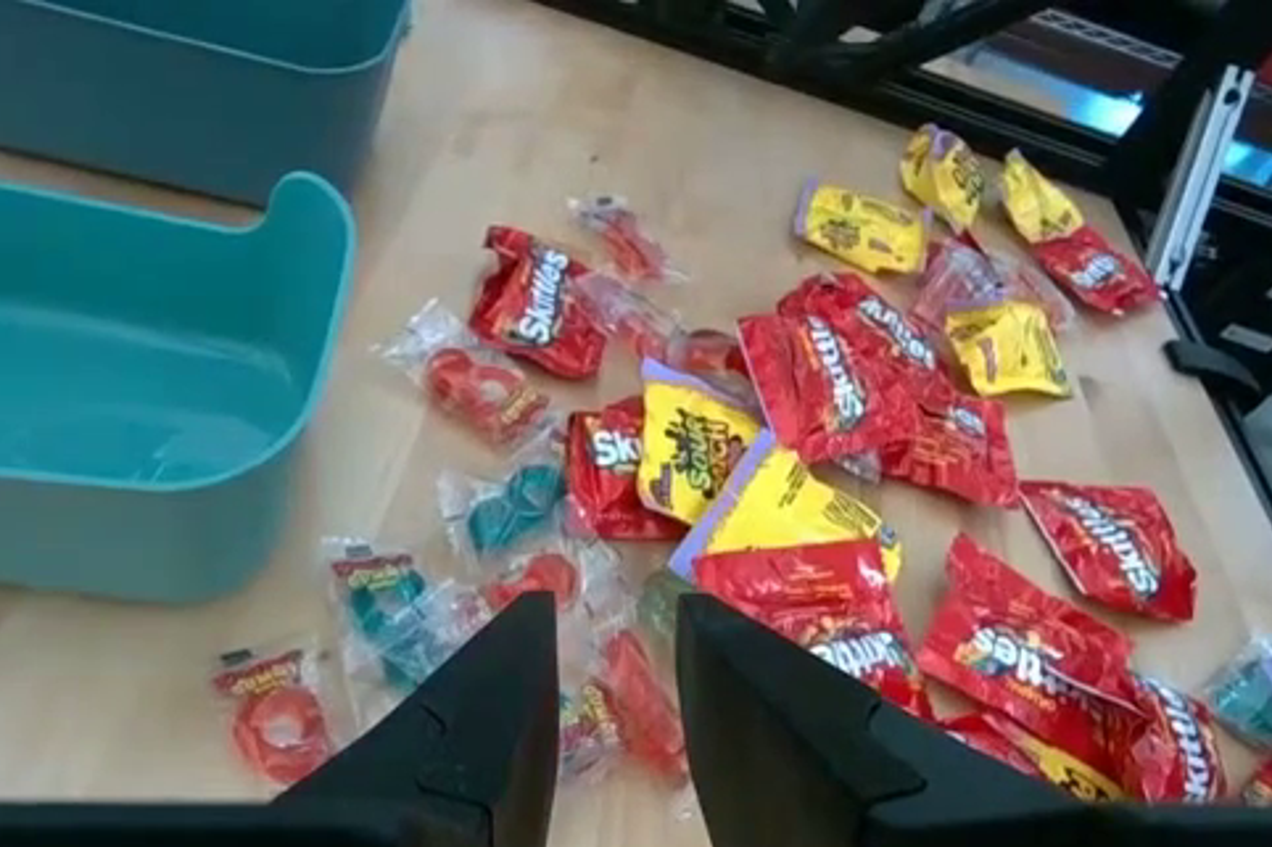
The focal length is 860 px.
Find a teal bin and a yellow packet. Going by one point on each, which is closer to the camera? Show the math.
Teal bin: pixel (11, 365), depth: about 30.5 cm
Yellow packet: pixel (851, 225), depth: about 50.5 cm
Depths: 30.5 < 50.5
Closer to the camera: teal bin
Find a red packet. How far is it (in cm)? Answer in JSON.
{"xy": [1104, 526], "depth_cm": 38.1}
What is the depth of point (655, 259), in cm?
44.0
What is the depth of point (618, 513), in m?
0.322
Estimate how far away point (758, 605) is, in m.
0.297
